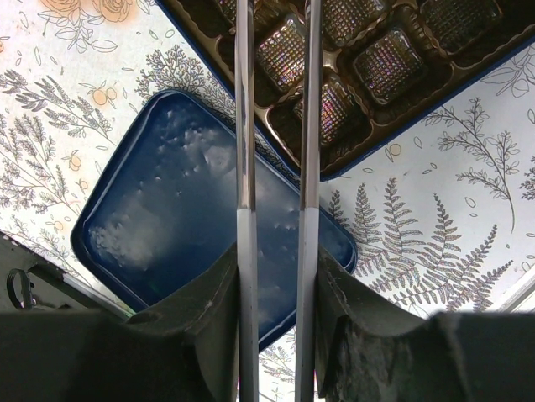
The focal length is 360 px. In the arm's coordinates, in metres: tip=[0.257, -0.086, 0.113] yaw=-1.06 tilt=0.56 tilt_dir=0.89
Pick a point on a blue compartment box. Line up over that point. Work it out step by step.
Blue compartment box: at (411, 50)
Spot straight below the gripper: (316, 177)
Offset right in the picture ≈ 0.053 m
Offset up in the picture ≈ 0.079 m
Picture right, in the arm's axes = (cos(yaw), sin(yaw)) = (cos(-1.06), sin(-1.06)) = (0.489, -0.872)
Picture up, in the arm's axes = (-sin(yaw), cos(yaw)) = (0.872, 0.489)
Move = offset right · picture right + offset up · picture up = 0.053 · (0.489, -0.872) + 0.079 · (0.872, 0.489) = (0.095, -0.008) m
Target = tip + move = (0.257, -0.086) + (0.095, -0.008) = (0.352, -0.094) m
Distance to move = √(0.095² + (-0.008)²) = 0.095 m
Lined up already (within 0.02 m)? 0.095 ≥ 0.02, so no
